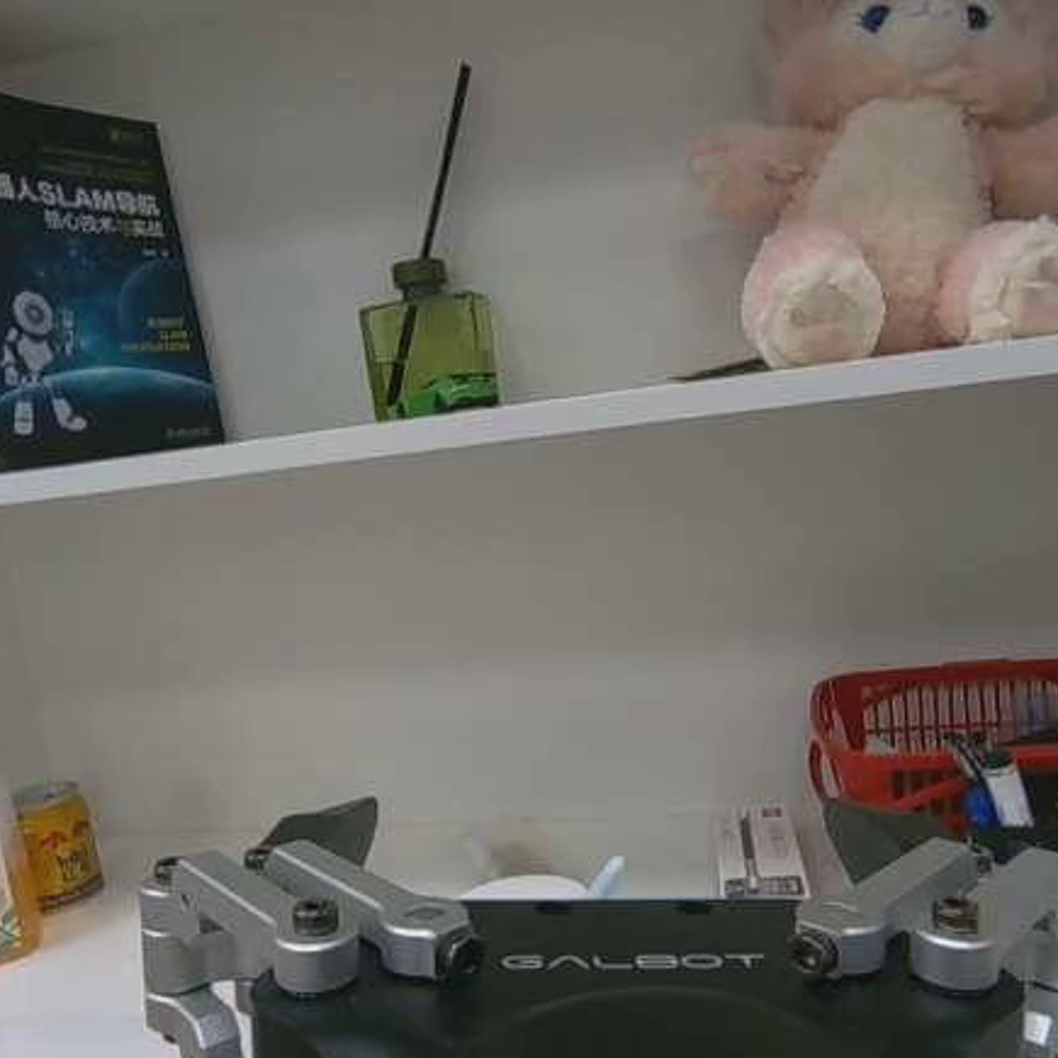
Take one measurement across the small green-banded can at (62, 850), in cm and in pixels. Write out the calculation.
Real span ≈ 9.5 cm
Edges: (45, 784), (75, 900)
Apparent span = sqrt((75 - 45)^2 + (900 - 784)^2) = 120 px
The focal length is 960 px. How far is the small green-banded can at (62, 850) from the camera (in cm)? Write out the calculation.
Distance = focal length * real span / apparent span = 960 * 9.5 / 120 = 76.0 cm
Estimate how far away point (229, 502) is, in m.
0.81
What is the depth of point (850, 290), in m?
0.49
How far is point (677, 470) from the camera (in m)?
0.73
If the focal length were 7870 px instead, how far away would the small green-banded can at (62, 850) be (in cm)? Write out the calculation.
Distance = focal length * real span / apparent span = 7870 * 9.5 / 120 = 623.0 cm
